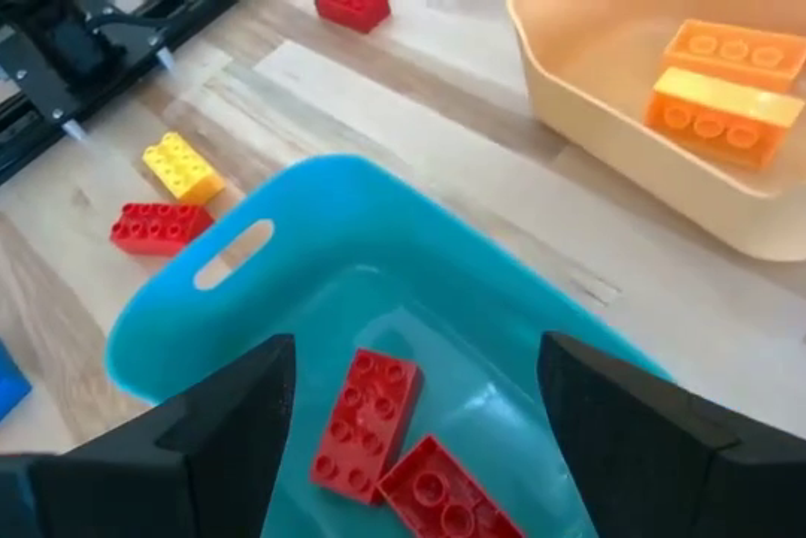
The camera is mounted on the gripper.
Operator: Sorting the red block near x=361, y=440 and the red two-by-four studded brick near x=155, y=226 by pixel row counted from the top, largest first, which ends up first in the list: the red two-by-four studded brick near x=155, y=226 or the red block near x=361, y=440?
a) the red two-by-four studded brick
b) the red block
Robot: b)
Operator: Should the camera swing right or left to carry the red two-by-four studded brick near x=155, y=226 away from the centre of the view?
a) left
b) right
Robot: b)
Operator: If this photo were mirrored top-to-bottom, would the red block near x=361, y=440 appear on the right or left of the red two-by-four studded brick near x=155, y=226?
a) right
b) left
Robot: a)
